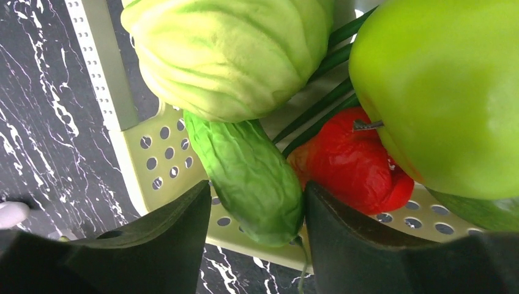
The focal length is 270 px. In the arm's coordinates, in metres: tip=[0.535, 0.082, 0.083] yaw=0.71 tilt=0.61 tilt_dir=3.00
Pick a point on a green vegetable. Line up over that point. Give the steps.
Green vegetable: at (253, 177)
Where the gripper would land: (256, 183)
Gap right in the picture ≈ 0.008 m
Gap up in the picture ≈ 0.018 m
Picture right, in the arm's axes = (cos(yaw), sin(yaw)) = (cos(0.71), sin(0.71)) = (0.758, 0.652)
Picture up, in the arm's axes = (-sin(yaw), cos(yaw)) = (-0.652, 0.758)
Move = gap right × picture right + gap up × picture up = 0.008 × (0.758, 0.652) + 0.018 × (-0.652, 0.758) = (-0.006, 0.019) m
Target = tip + move = (0.535, 0.082) + (-0.006, 0.019) = (0.529, 0.101) m
Length of the move = √((-0.006)² + 0.019²) = 0.01992 m
Lined up before the move (within 0.02 m)? 0.01992 < 0.02, so yes
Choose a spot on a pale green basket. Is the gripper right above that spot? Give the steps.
Pale green basket: at (141, 142)
Where the gripper would land: (256, 183)
Gap right in the picture ≈ -0.070 m
Gap up in the picture ≈ 0.018 m
Picture right, in the arm's axes = (cos(yaw), sin(yaw)) = (cos(0.71), sin(0.71)) = (0.758, 0.652)
Picture up, in the arm's axes = (-sin(yaw), cos(yaw)) = (-0.652, 0.758)
Move = gap right × picture right + gap up × picture up = -0.070 × (0.758, 0.652) + 0.018 × (-0.652, 0.758) = (-0.065, -0.032) m
Target = tip + move = (0.535, 0.082) + (-0.065, -0.032) = (0.470, 0.050) m
Length of the move = √((-0.065)² + (-0.032)²) = 0.072 m
Lined up (within 0.02 m)? 0.072 ≥ 0.02, so no
